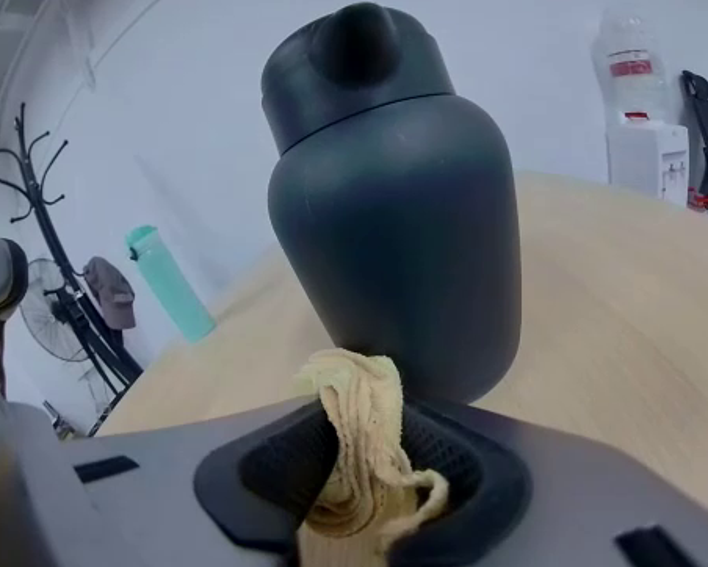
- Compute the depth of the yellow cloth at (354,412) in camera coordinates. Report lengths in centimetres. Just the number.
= 9.1
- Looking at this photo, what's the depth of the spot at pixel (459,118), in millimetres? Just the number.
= 73
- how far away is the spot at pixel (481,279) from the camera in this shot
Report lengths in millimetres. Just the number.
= 93
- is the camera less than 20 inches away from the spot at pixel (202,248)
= nope
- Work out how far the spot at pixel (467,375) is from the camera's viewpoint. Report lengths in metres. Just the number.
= 0.120
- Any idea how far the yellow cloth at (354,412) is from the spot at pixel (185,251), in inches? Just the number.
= 57.1
